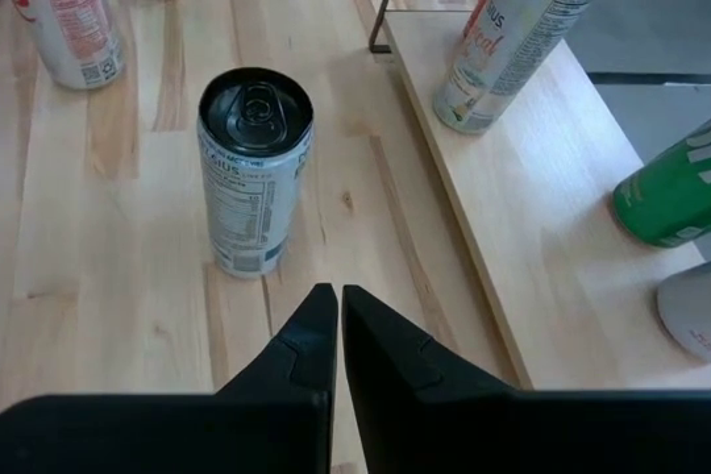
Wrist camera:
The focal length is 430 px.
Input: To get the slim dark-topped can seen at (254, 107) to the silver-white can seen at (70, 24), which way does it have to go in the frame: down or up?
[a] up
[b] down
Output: [a] up
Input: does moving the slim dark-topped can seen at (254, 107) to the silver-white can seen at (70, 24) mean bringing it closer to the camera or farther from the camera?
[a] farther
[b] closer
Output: [a] farther
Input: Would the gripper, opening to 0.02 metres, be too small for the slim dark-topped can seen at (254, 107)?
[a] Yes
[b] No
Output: [a] Yes
